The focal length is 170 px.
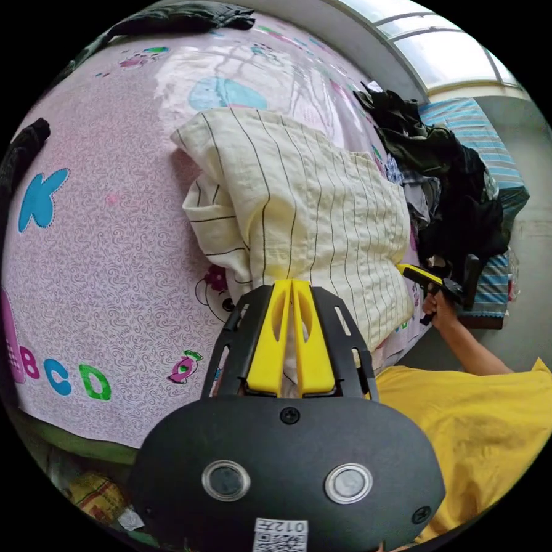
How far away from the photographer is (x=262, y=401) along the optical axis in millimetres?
49

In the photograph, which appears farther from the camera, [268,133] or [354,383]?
[268,133]

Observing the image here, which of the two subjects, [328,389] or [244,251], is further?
[244,251]

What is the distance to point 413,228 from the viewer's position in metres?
0.529

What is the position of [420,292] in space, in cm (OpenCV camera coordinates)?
(60.3, 6.1, 56.9)

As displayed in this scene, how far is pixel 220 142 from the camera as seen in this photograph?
0.351 feet

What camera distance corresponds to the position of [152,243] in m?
0.132

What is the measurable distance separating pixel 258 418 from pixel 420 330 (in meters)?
0.842

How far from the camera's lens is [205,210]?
0.389ft

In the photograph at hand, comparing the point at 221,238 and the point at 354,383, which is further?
the point at 221,238

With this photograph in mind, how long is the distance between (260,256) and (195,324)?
9.0cm

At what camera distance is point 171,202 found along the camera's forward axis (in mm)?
142

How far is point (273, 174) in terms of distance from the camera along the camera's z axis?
0.420 feet

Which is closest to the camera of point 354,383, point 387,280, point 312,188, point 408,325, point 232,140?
point 354,383

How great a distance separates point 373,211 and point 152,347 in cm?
33.3

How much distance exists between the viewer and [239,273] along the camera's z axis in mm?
146

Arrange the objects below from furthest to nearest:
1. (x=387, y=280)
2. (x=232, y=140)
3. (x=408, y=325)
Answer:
(x=408, y=325) > (x=387, y=280) > (x=232, y=140)

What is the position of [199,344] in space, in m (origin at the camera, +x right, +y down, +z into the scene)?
(-0.076, 0.066, 0.153)

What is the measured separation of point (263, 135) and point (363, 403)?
196mm

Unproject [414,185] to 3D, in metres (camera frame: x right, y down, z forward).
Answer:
(0.529, -0.359, 0.488)

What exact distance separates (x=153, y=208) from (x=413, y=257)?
0.736 meters

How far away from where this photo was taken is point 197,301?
15.5 centimetres

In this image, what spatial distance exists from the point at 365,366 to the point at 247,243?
12.1 centimetres
